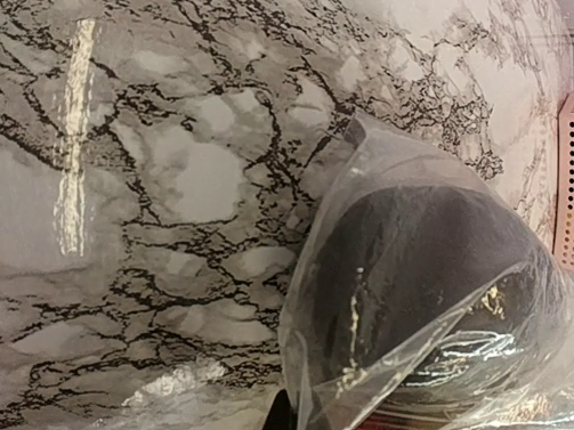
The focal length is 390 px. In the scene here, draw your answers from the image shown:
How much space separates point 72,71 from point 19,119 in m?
0.015

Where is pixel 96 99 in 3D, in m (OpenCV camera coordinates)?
(-0.042, -0.025, 0.076)

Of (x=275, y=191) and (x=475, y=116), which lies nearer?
(x=275, y=191)

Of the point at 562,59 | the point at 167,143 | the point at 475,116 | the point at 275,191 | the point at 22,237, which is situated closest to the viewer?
the point at 22,237

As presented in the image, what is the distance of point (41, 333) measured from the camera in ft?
0.240

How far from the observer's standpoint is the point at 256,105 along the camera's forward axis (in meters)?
0.105

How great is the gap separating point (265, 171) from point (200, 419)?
0.259 ft

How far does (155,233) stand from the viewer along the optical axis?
9.0 centimetres

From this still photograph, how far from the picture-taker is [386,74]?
5.70 inches

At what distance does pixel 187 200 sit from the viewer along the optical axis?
0.313 feet

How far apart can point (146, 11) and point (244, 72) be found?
32 millimetres

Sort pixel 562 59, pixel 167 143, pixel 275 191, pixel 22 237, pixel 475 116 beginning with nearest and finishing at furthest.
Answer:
pixel 22 237 < pixel 167 143 < pixel 275 191 < pixel 475 116 < pixel 562 59

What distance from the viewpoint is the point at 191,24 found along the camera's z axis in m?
0.087

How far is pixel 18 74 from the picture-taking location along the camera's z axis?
0.206ft

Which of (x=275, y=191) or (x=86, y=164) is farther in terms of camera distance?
(x=275, y=191)

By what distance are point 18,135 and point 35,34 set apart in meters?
0.022

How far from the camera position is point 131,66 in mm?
80

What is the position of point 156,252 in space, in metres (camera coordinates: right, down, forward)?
(-0.032, 0.009, 0.091)

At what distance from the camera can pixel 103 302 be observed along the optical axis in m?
0.083

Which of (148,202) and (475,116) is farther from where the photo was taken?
(475,116)

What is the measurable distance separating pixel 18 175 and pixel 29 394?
5.1cm

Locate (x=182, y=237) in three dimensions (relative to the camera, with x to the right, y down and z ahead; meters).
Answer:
(-0.027, 0.006, 0.096)

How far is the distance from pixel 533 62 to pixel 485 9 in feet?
0.537
